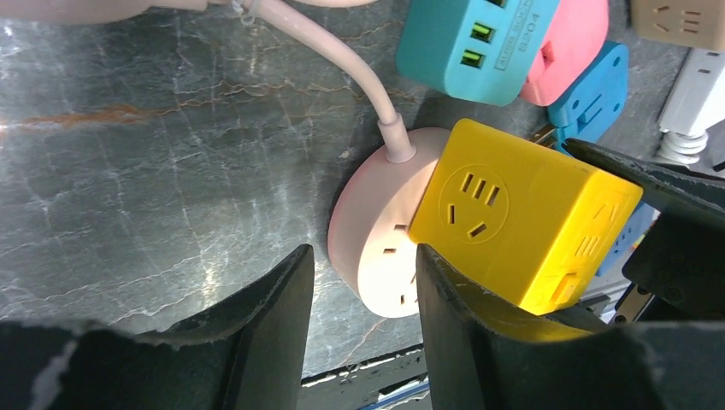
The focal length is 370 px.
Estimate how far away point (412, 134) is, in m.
0.173
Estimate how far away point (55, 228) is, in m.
0.120
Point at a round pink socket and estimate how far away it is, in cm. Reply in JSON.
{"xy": [371, 248], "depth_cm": 16.1}
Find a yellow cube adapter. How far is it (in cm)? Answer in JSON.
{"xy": [521, 215], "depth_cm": 12.8}
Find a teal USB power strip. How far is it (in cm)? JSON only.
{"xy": [469, 47], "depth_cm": 13.4}
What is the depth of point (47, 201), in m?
0.115
